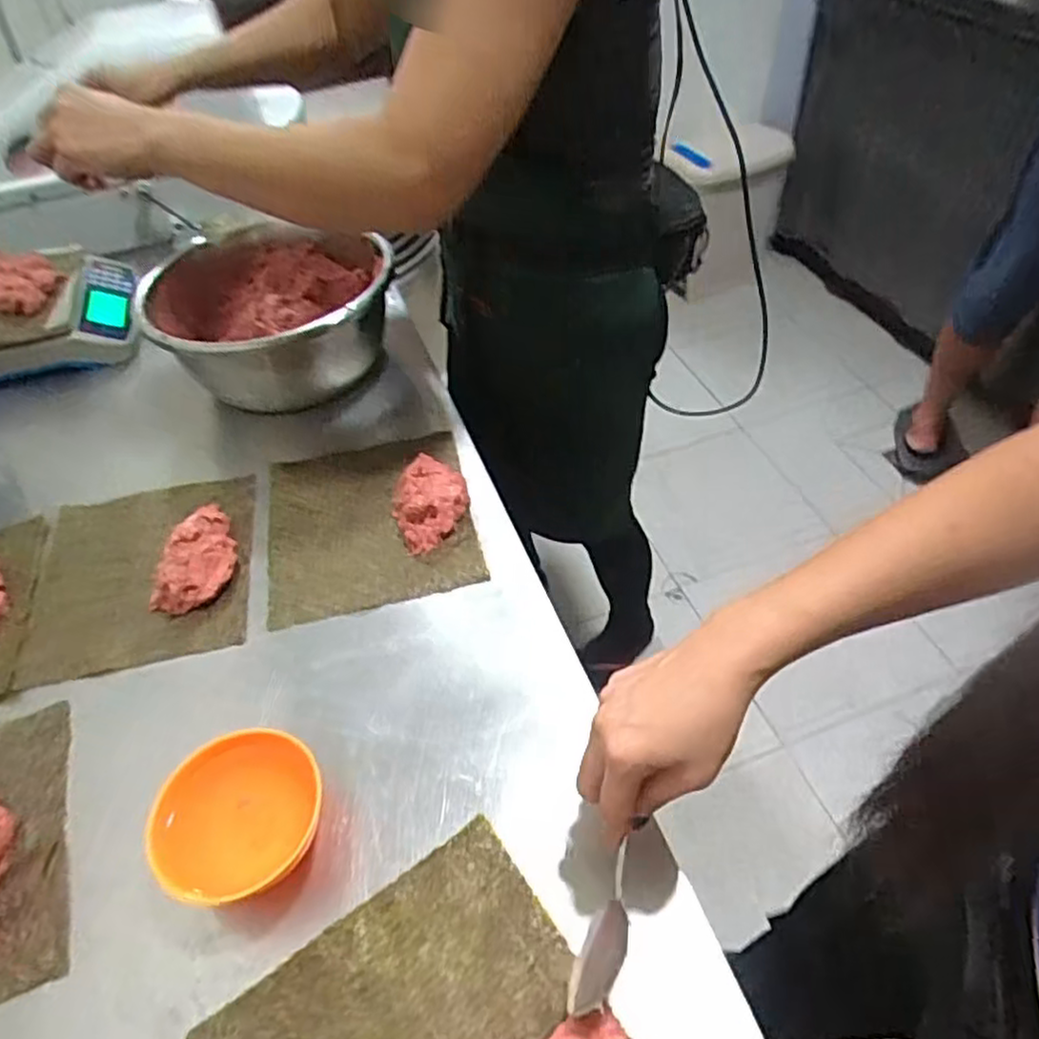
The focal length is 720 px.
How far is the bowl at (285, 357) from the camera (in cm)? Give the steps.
Endpoints: (133, 307), (387, 307)
True size: about 28.9 cm
Size in pixels = 387 - 133 = 254 px
Depth = focal length * true size / size in pixels = 720 * 28.9 / 254 = 81.9 cm
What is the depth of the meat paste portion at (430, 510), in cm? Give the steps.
Endpoints: (424, 452), (424, 554)
True size: about 9.3 cm
Size in pixels = 554 - 452 = 102 px
Depth = focal length * true size / size in pixels = 720 * 9.3 / 102 = 65.6 cm
